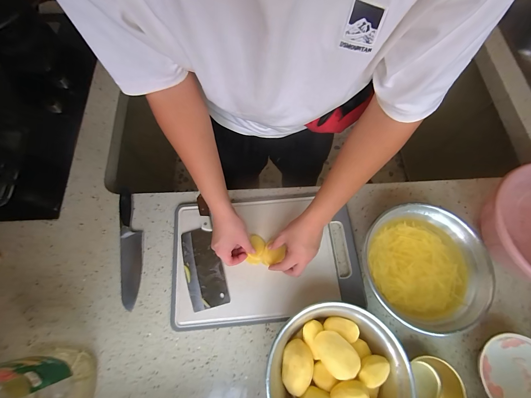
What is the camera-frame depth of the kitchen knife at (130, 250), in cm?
59.1
